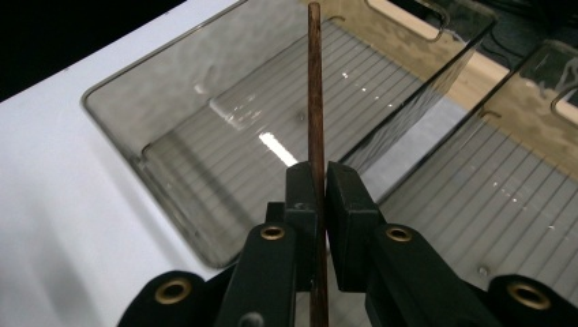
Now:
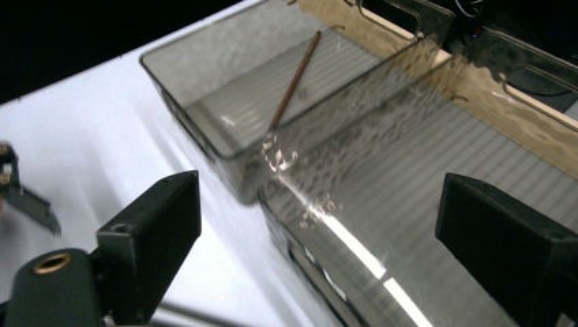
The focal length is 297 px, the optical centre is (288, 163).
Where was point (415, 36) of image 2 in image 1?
[441, 37]
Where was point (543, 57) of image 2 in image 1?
out of view
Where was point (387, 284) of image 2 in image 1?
out of view
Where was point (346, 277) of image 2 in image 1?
out of view
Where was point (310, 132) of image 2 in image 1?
hidden
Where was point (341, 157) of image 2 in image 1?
hidden
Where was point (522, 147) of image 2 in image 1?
[572, 179]
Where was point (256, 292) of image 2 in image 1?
out of view
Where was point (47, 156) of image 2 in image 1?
out of view
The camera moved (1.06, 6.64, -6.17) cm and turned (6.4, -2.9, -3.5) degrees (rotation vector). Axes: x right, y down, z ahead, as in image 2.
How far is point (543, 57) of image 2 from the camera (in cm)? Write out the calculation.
In image 1: out of view, so can't triangulate
Depth ≈ 24.3 cm
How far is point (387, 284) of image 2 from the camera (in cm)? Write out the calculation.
In image 1: out of view, so can't triangulate
Depth ≈ 21.9 cm
